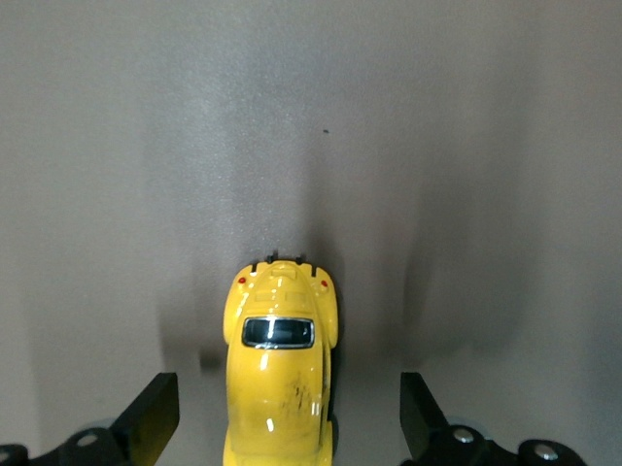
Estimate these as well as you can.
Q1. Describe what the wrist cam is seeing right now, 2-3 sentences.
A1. A yellow toy car, seen from above, sits on a plain grey surface and is cut off by the bottom edge of the frame. Two black gripper fingers with metal screws come in from the lower left and lower right, one on each side of it. The rest of the surface is empty apart from a tiny dark speck and some soft shadows.

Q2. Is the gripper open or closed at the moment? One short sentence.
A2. The gripper is open, with a wide gap between its fingers.

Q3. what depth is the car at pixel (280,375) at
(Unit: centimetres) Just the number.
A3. 13.2

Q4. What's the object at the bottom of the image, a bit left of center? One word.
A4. Car

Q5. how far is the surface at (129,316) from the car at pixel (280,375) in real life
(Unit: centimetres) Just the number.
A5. 8.0

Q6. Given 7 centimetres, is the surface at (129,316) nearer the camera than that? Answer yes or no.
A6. no

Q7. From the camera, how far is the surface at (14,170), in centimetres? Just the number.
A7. 15.6

